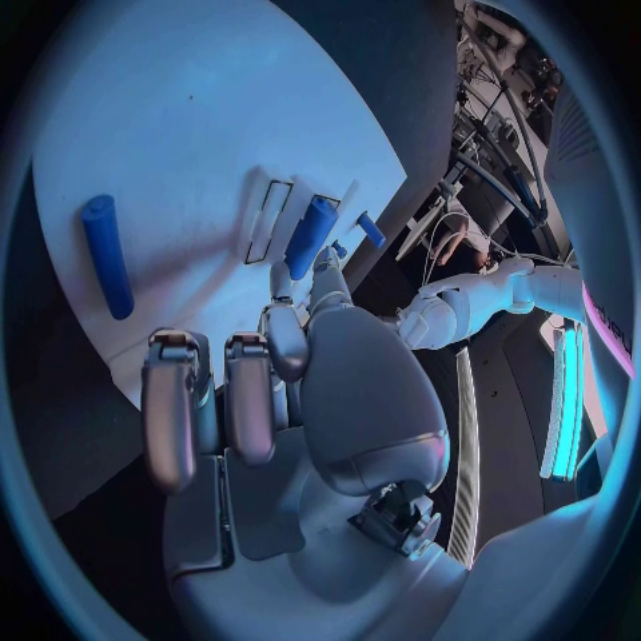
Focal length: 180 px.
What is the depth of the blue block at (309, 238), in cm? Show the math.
Physical size ≈ 2.2 cm
Opposite edges: (295, 230), (321, 245)
Size in pixels = √((321 − 295)² + (245 − 230)²) = 30 px
Depth = focal length × physical size / size in pixels = 180 × 2.2 / 30 = 13.2 cm
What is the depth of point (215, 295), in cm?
13.8
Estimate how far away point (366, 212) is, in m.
0.23
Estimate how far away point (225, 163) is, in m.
0.07
